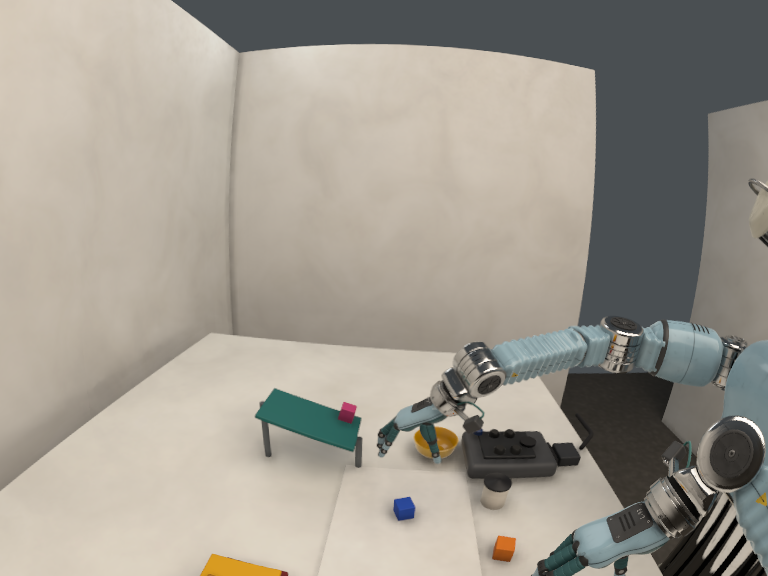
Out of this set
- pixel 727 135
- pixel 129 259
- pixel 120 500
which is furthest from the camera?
pixel 727 135

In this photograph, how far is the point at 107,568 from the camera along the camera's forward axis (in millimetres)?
422

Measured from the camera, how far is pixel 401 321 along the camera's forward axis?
2.030 metres

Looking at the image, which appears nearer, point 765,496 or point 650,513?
point 765,496

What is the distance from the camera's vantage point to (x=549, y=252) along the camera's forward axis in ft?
6.217

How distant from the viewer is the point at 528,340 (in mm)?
621

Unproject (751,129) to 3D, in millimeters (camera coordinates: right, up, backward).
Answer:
(2119, 914, -1365)

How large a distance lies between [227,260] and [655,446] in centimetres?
289.1

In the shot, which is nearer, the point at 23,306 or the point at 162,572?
the point at 162,572

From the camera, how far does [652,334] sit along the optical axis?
0.625m

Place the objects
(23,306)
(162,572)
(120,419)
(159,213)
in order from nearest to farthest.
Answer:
(162,572), (23,306), (120,419), (159,213)

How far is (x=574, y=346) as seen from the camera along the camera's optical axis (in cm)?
61.8

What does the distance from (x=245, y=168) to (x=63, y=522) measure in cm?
181.3

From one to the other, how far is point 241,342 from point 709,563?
1.694 metres

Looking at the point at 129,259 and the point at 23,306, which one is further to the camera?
the point at 129,259

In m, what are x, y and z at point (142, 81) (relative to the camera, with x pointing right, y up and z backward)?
(-0.878, 0.751, -1.071)

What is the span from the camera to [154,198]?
1.288 meters

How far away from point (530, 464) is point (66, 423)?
1.299 m

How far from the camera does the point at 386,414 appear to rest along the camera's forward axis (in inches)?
42.35

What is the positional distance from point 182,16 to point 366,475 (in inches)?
70.95

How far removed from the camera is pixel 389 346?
6.777 ft

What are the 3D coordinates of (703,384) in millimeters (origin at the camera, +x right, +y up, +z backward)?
(638, -193, -568)

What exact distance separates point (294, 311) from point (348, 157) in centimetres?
86.6
